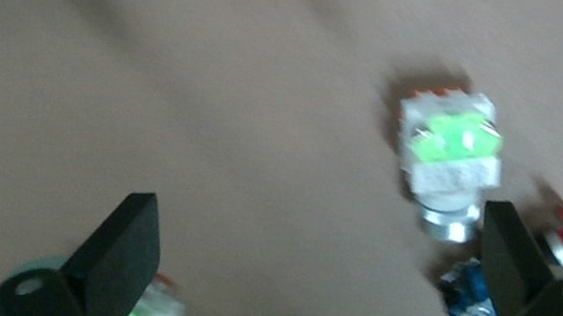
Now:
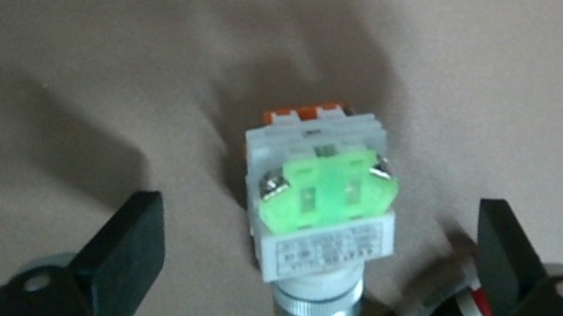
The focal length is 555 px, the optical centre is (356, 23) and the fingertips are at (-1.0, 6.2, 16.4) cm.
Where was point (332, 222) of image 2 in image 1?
[456, 157]
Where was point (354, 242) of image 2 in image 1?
[470, 173]
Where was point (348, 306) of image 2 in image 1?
[464, 221]
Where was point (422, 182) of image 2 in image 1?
[519, 147]
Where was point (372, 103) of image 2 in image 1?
[482, 88]
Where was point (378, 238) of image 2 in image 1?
[485, 172]
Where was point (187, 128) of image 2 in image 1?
[364, 99]
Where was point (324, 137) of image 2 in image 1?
[451, 105]
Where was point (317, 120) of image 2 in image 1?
[446, 96]
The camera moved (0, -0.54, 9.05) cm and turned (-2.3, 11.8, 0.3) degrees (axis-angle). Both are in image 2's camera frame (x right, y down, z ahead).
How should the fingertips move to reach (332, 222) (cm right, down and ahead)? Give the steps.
Match in image 1: (456, 157)
Lens distortion: small
With the camera's turn undone = (456, 157) rotated by (2.3, -11.8, -0.3) degrees = (341, 131)
Shift in y = 131 - 222 = -91 px
Pixels from centre = 131 - 23 = 108 px
Depth = (focal length · move down - pixels from centre · move ahead) / shift = (555 · (-0.54) - 108 · 9.05) / (-91) = (-299.7 - 977.4) / (-91) = -1277.1 / (-91) = 14.0 cm
Right of the camera = (x - centre x) · depth / focal length = (332 - 356) · 14.0 / 555 = -0.6 cm
Down from the camera = (y - centre y) · depth / focal length = (222 - 23) · 14.0 / 555 = 5.0 cm
Offset = (right, down, depth) - fingertips = (-0.6, 5.0, 14.0) - (-1.0, 6.2, 16.4) = (0.4, -1.2, -2.4) cm
Between the fingers? maybe
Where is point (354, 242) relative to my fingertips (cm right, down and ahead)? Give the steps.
Match in image 1: (470, 173)
Lens distortion: small
With the camera's turn undone = (470, 173) rotated by (2.3, -11.8, -0.3) degrees = (354, 146)
Shift in y = 146 - 242 = -96 px
Pixels from centre = 146 - 23 = 123 px
Depth = (focal length · move down - pixels from centre · move ahead) / shift = (555 · (-0.54) - 123 · 9.05) / (-96) = (-299.7 - 1113.15) / (-96) = -1412.85 / (-96) = 14.7 cm
Right of the camera = (x - centre x) · depth / focal length = (354 - 356) · 14.7 / 555 = -0.1 cm
Down from the camera = (y - centre y) · depth / focal length = (242 - 23) · 14.7 / 555 = 5.8 cm
Offset = (right, down, depth) - fingertips = (-0.1, 5.8, 14.7) - (-1.0, 6.2, 16.4) = (0.9, -0.4, -1.7) cm
Between the fingers? yes
